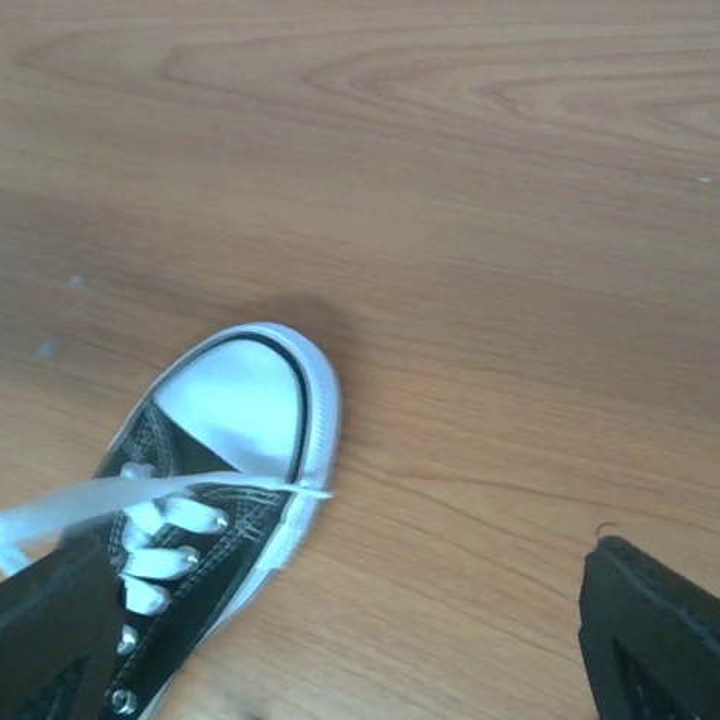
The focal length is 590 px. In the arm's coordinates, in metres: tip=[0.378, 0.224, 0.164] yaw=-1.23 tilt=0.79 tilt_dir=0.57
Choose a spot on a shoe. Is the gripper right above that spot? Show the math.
Shoe: at (201, 501)
Going straight down, the gripper lands at: (435, 557)
Offset right in the image ≈ -0.079 m
Offset up in the image ≈ 0.020 m
Image right, in the arm's axes = (cos(yaw), sin(yaw)) = (cos(-1.23), sin(-1.23)) = (0.334, -0.942)
Image up, in the arm's axes = (-sin(yaw), cos(yaw)) = (0.942, 0.334)
Move = offset right · image right + offset up · image up = -0.079 · (0.334, -0.942) + 0.020 · (0.942, 0.334) = (-0.008, 0.081) m
Target = tip + move = (0.378, 0.224) + (-0.008, 0.081) = (0.370, 0.305) m
Length of the move = √((-0.008)² + 0.081²) = 0.081 m
Lined up (within 0.02 m)? 0.081 ≥ 0.02, so no
